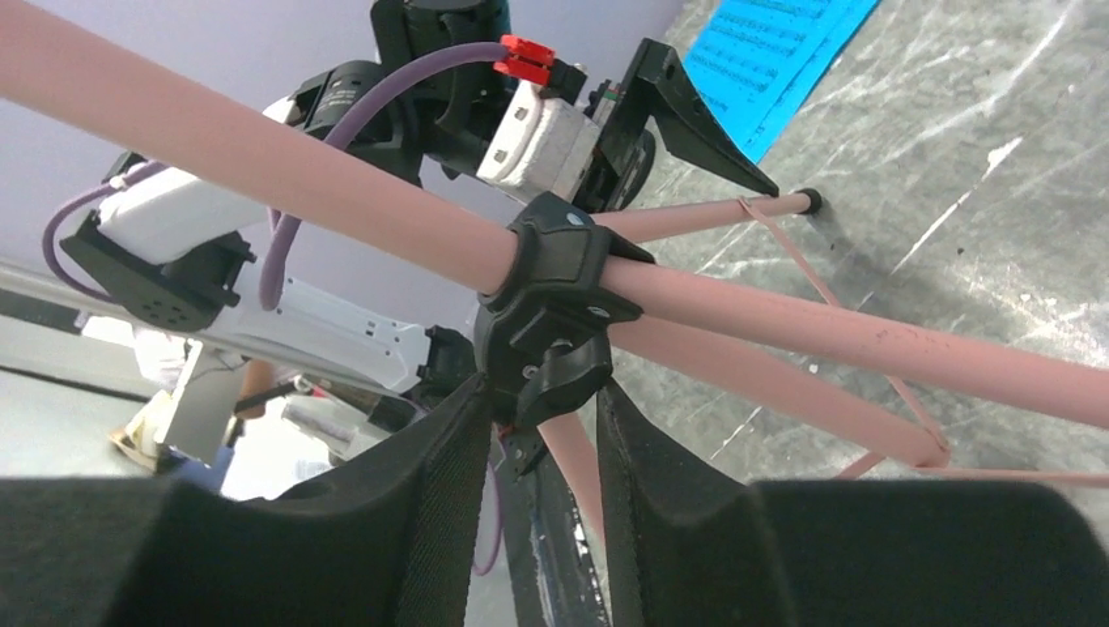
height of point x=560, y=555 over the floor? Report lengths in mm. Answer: 0
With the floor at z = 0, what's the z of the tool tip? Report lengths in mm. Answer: 252
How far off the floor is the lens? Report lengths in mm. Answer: 323
